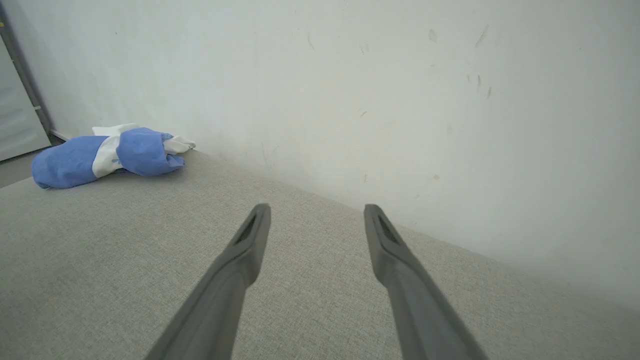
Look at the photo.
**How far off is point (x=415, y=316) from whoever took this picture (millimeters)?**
61

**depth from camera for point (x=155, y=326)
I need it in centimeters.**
20.6

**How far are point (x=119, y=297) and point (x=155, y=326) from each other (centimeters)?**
5.3

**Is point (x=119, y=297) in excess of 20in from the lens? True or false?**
False

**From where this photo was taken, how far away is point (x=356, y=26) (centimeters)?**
38.8

